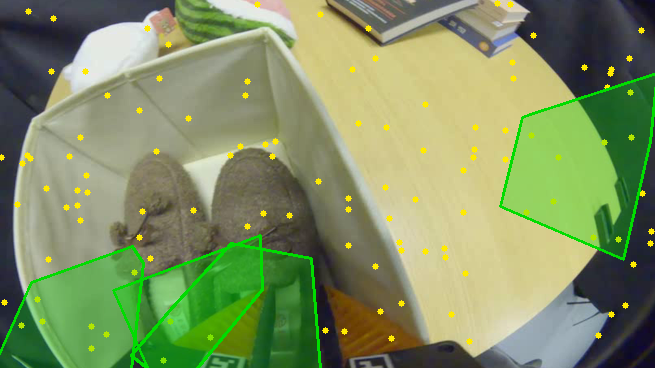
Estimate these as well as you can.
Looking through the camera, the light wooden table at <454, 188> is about 11.3 inches away.
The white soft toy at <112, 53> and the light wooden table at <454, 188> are 18.8 inches apart.
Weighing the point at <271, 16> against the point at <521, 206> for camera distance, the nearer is the point at <271, 16>.
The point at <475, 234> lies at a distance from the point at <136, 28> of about 21.6 inches.
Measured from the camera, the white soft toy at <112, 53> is 8.1 inches away.
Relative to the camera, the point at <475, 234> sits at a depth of 10.6 inches.
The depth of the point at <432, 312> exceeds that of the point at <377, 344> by 6.1 inches.
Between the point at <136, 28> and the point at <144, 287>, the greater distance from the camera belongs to the point at <136, 28>.
